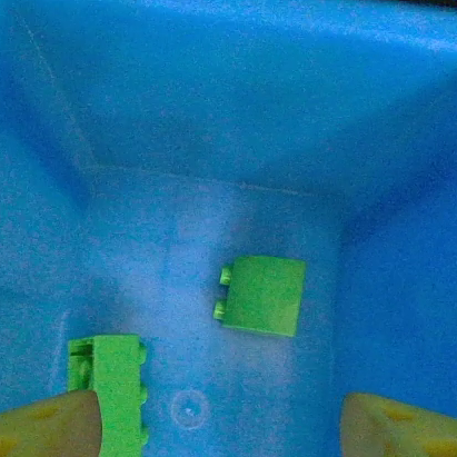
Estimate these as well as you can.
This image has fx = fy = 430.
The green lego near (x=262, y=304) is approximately 3 centimeters in width.
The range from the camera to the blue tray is 19 centimeters.
